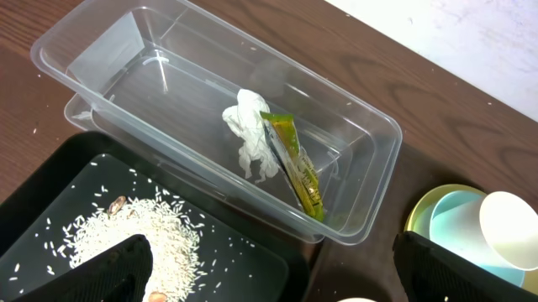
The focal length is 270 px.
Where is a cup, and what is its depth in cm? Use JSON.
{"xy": [484, 230], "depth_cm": 25.8}
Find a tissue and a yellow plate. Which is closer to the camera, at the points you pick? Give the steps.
Tissue: at (241, 117), depth ≈ 30.7 cm
Yellow plate: at (434, 195), depth ≈ 34.2 cm
Compare the depths: 30.7 < 34.2
Closer to the camera: tissue
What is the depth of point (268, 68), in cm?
29.1
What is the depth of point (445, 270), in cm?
6.7
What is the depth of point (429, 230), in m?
0.30
